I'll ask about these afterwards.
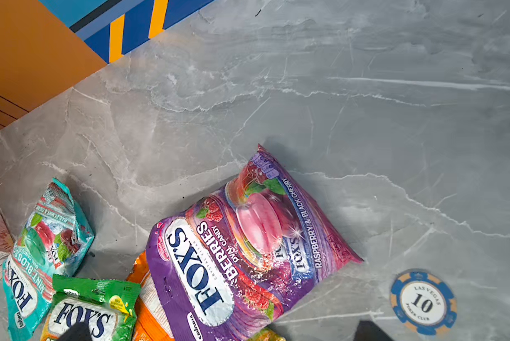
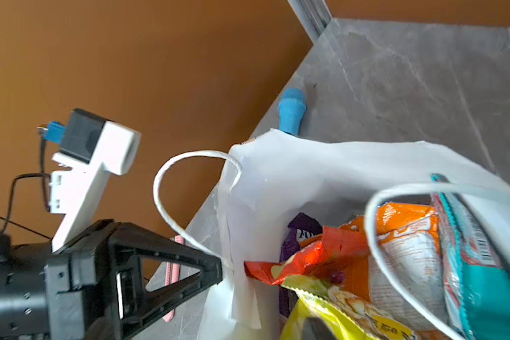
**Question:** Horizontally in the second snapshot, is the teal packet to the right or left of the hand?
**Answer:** right

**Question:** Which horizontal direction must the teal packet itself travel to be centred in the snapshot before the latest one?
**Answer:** right

